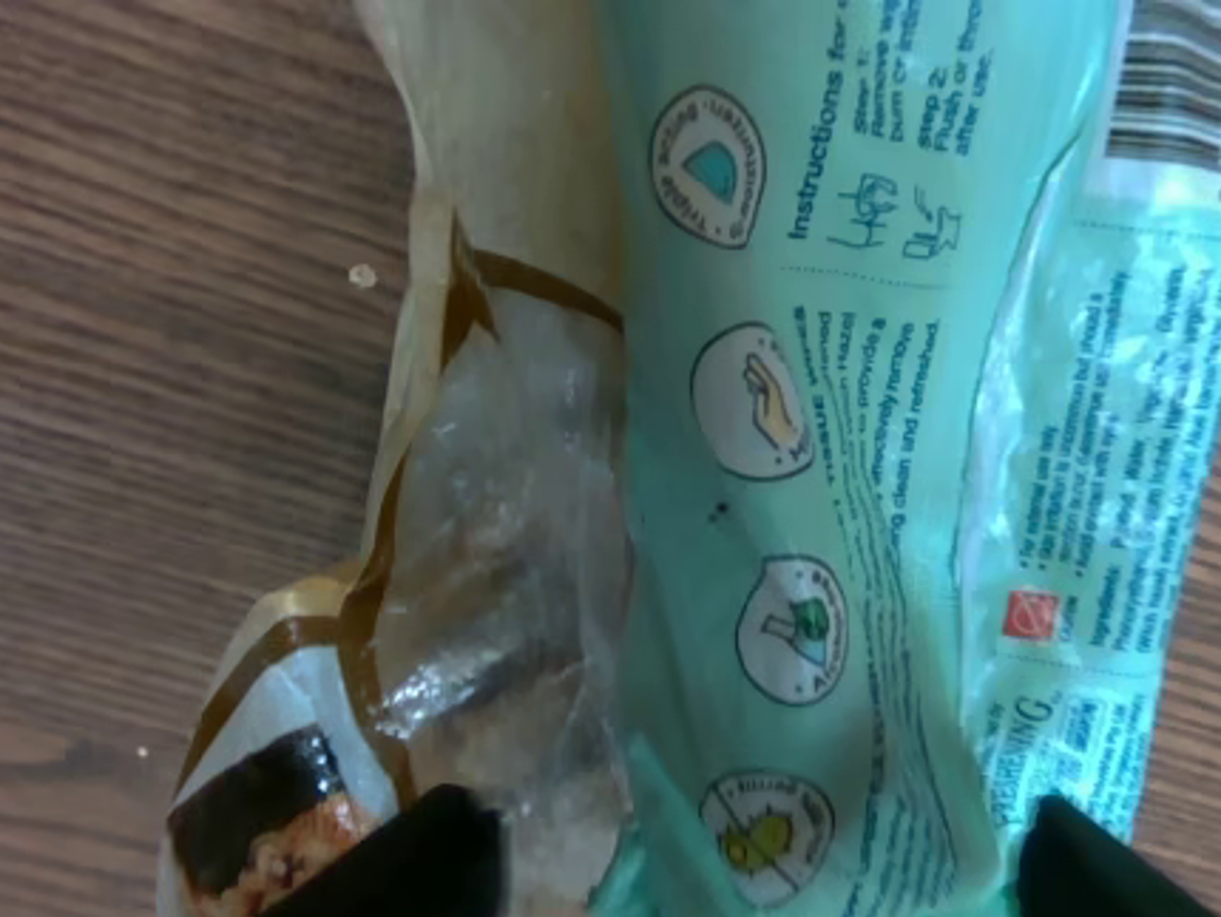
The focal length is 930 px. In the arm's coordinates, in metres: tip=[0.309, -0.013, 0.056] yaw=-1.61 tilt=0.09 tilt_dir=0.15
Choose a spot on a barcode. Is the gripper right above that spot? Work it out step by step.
Barcode: at (1188, 69)
Spot straight below the gripper: (740, 839)
Gap right in the image ≈ 0.040 m
Gap up in the image ≈ 0.075 m
Image right, in the arm's axes = (cos(yaw), sin(yaw)) = (cos(-1.61), sin(-1.61)) = (-0.039, -0.999)
Image up, in the arm's axes = (-sin(yaw), cos(yaw)) = (0.999, -0.039)
Move = gap right · image right + gap up · image up = 0.040 · (-0.039, -0.999) + 0.075 · (0.999, -0.039) = (0.073, -0.043) m
New position = tip + move = (0.309, -0.013) + (0.073, -0.043) = (0.382, -0.056) m
Distance to move = √(0.073² + (-0.043)²) = 0.085 m
Lined up (within 0.02 m)? 0.085 ≥ 0.02, so no
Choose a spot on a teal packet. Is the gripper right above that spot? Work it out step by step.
Teal packet: at (918, 427)
Spot straight below the gripper: (740, 839)
Gap right in the image ≈ 0.016 m
Gap up in the image ≈ 0.042 m
Image right, in the arm's axes = (cos(yaw), sin(yaw)) = (cos(-1.61), sin(-1.61)) = (-0.039, -0.999)
Image up, in the arm's axes = (-sin(yaw), cos(yaw)) = (0.999, -0.039)
Move = gap right · image right + gap up · image up = 0.016 · (-0.039, -0.999) + 0.042 · (0.999, -0.039) = (0.041, -0.018) m
New position = tip + move = (0.309, -0.013) + (0.041, -0.018) = (0.350, -0.031) m
Distance to move = √(0.041² + (-0.018)²) = 0.045 m
Lined up (within 0.02 m)? 0.045 ≥ 0.02, so no
